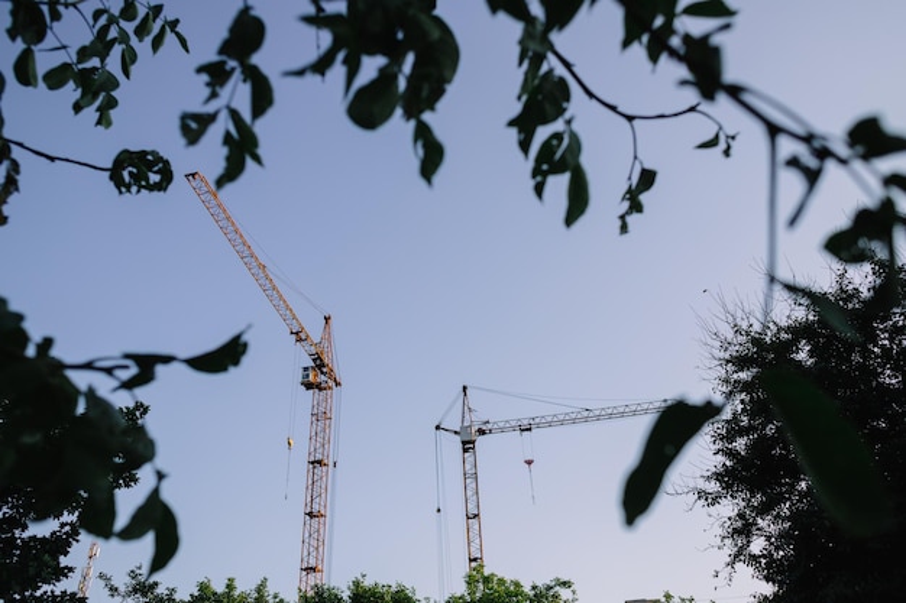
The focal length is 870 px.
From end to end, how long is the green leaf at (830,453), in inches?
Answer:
The actual length of the green leaf at (830,453) is close to 3.1 in.
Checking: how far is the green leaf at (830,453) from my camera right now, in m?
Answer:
The distance from the camera to the green leaf at (830,453) is 0.361 m.
